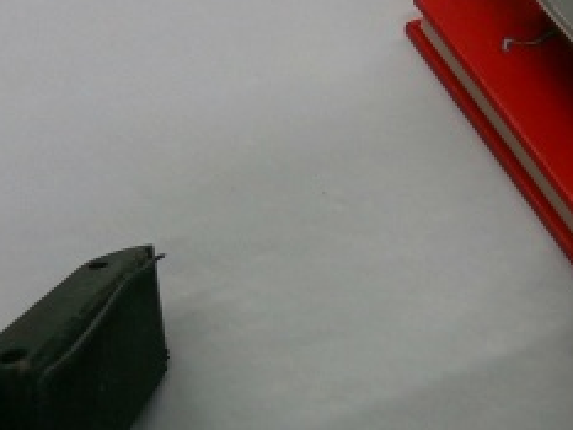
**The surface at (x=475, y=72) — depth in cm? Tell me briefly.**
Roughly 11.6 cm.

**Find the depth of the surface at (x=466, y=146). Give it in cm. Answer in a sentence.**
It's roughly 12.0 cm from the lens.

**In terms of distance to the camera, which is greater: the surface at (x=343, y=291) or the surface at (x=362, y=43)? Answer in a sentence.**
The farther one is the surface at (x=362, y=43).

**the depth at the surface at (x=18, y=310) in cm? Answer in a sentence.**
That's 10.7 cm.

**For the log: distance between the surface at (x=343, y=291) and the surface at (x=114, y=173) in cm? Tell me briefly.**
Looks like 5.7 cm.

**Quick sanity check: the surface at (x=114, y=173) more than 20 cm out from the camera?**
Nope.

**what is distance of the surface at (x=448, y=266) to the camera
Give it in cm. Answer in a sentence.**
The surface at (x=448, y=266) sits about 10.5 cm away.

